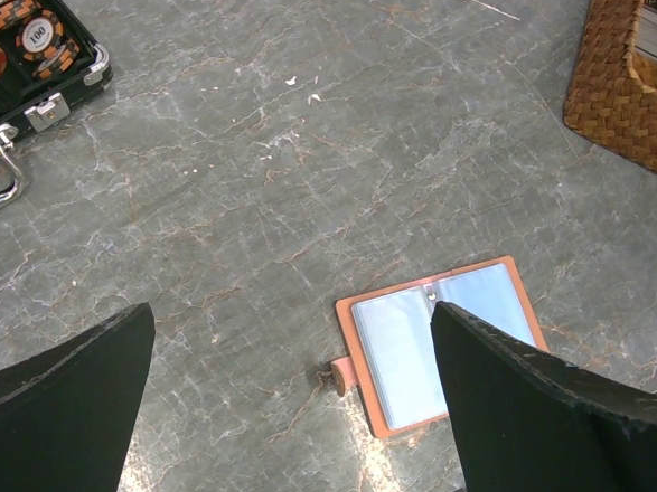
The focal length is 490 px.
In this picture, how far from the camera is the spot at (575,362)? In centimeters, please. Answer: Somewhere near 40.4cm.
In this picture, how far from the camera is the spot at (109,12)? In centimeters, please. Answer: Somewhere near 39.7cm.
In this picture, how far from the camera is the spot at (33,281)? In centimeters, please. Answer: Somewhere near 32.3cm.
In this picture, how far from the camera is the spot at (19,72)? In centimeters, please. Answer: Somewhere near 34.4cm.
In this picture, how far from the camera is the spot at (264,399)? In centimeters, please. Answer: Somewhere near 33.8cm.
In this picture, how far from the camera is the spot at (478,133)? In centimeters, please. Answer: Somewhere near 44.8cm.
